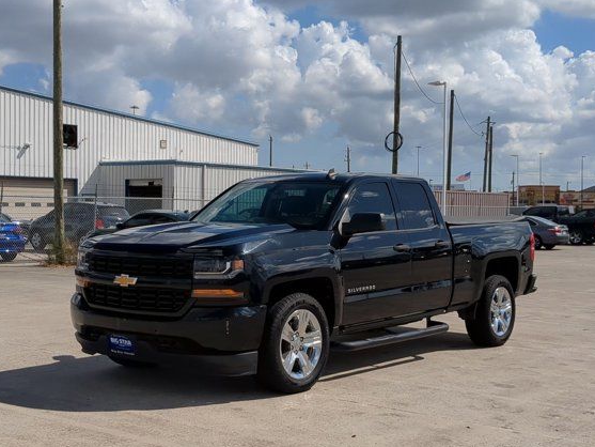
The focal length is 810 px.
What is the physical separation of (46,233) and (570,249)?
2055 cm

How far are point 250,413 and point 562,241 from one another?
2755 cm

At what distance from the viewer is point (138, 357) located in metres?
6.55

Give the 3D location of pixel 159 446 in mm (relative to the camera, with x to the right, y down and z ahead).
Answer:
(-901, 1457, 5321)

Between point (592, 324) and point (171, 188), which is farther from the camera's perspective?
point (171, 188)

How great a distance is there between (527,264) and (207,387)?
475cm

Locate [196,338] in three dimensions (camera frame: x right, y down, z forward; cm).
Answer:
(-79, 89, 631)

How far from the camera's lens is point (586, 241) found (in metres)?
36.5

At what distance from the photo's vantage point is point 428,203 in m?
8.64

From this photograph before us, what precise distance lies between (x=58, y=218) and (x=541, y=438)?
17.1 meters

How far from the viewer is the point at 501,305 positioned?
9.47 meters

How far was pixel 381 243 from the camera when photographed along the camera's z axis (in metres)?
7.68

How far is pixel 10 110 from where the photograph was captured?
36586mm

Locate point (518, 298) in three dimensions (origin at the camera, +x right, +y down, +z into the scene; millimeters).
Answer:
(3841, 1308, 14102)

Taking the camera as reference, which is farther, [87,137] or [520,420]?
[87,137]

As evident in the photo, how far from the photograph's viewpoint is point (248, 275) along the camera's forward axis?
6.41 m

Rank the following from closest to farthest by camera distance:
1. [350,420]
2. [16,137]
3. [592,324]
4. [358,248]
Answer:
1. [350,420]
2. [358,248]
3. [592,324]
4. [16,137]

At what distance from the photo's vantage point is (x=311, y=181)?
7.91 meters

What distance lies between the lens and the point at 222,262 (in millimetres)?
6370

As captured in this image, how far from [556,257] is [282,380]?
23.0m

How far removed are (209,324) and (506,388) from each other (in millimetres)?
2786

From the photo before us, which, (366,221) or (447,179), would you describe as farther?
(447,179)

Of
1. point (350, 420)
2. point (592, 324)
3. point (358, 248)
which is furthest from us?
point (592, 324)
